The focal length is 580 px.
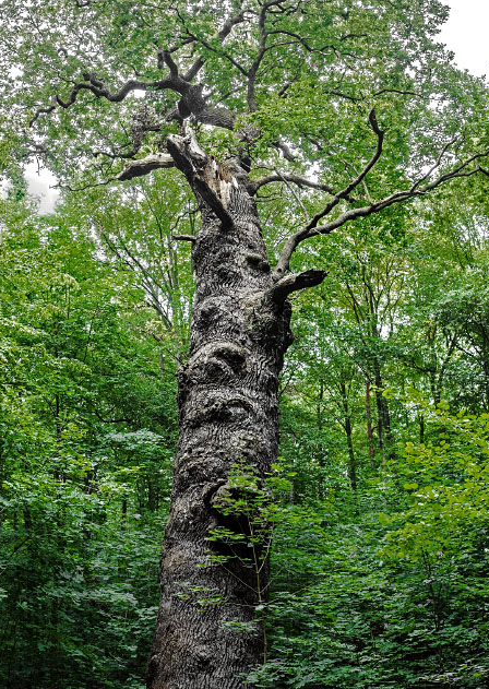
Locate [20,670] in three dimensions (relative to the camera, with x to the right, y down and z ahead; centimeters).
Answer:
(-243, 354, 610)

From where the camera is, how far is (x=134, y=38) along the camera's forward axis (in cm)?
895

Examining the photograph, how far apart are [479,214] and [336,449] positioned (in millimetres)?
6832

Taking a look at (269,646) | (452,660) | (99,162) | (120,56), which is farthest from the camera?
(99,162)

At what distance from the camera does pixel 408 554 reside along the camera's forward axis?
4361mm

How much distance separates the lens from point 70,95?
33.6 feet

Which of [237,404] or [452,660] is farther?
[237,404]

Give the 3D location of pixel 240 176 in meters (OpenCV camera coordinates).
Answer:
(-0.07, -2.46, 8.66)

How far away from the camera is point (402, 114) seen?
29.2ft

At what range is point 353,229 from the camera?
8677mm

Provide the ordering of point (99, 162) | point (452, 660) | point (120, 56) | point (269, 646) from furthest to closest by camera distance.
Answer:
point (99, 162)
point (120, 56)
point (269, 646)
point (452, 660)

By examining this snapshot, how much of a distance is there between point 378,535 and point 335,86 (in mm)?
6957

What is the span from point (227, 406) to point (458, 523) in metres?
2.31

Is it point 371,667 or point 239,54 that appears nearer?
point 371,667

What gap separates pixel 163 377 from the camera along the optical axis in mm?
11383

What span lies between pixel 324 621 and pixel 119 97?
8.80 metres

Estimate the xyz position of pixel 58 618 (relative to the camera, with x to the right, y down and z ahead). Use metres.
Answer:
(-1.94, 2.85, 5.89)

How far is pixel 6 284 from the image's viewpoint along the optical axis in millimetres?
7794

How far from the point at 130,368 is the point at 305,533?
5.02 metres

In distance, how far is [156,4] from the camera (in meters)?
8.92

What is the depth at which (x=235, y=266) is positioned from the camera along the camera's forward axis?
7.04 metres

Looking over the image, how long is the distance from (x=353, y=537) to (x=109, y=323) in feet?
17.2

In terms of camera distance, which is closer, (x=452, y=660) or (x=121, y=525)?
(x=452, y=660)
